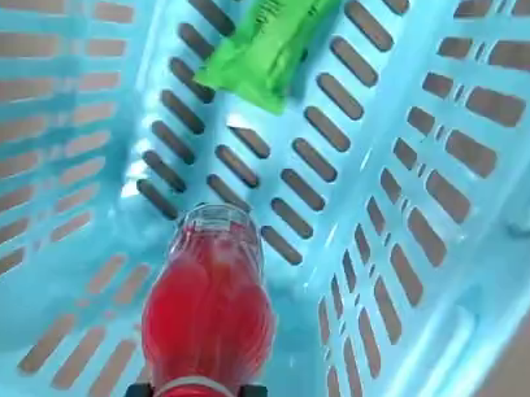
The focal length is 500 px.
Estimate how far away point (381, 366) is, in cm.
21.2
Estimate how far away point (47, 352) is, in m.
0.260
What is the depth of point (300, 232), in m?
0.348
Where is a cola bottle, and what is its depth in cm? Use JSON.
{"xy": [199, 323], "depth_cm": 16.4}
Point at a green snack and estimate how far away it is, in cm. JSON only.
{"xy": [303, 4], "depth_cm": 26.1}
